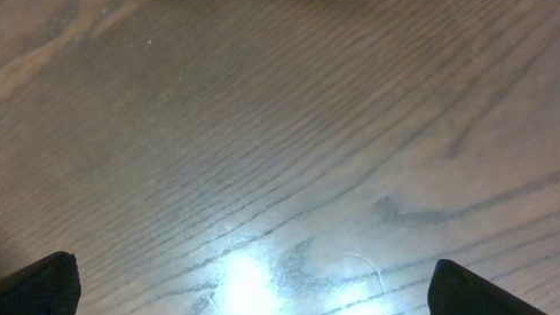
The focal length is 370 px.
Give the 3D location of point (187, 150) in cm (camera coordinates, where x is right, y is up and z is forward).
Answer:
(-6.0, 0.4, 23.5)

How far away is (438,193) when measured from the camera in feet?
0.799

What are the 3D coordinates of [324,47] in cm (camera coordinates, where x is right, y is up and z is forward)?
(2.6, 6.6, 22.4)

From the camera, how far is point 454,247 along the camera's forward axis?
0.251m

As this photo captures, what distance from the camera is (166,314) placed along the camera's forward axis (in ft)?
0.846

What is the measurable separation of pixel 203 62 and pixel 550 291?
269 millimetres

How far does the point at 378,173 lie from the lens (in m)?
0.240

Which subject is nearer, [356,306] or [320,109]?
[320,109]

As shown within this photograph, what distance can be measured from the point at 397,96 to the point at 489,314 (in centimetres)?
17.2

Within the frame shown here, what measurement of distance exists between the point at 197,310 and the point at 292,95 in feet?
0.532

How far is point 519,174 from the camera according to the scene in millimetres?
242

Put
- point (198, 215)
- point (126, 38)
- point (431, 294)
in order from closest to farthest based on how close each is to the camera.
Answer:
1. point (431, 294)
2. point (126, 38)
3. point (198, 215)

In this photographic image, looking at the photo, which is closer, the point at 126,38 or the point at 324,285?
the point at 126,38

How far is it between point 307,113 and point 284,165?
35mm

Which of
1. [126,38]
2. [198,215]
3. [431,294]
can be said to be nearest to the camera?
[431,294]

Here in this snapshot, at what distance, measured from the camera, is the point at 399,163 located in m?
0.239

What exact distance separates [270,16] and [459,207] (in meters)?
0.168

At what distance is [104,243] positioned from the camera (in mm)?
246

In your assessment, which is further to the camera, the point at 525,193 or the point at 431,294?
the point at 525,193

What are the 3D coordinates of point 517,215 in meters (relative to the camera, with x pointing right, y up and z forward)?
(0.149, -0.037, 0.248)

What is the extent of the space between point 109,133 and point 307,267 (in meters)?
0.158

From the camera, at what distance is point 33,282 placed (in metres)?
0.074

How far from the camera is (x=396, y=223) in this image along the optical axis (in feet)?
0.812
